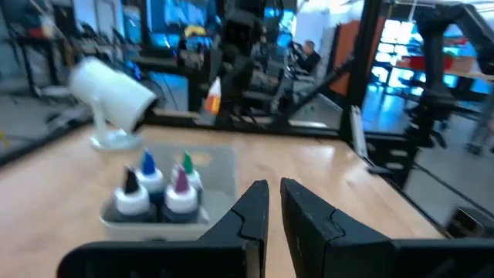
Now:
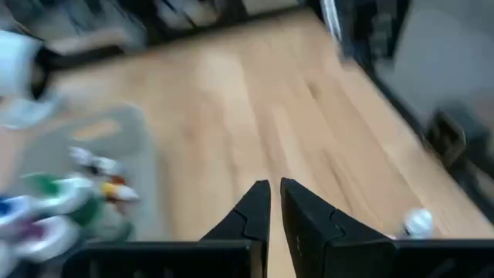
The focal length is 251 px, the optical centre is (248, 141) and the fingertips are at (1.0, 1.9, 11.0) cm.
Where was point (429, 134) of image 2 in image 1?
[449, 227]
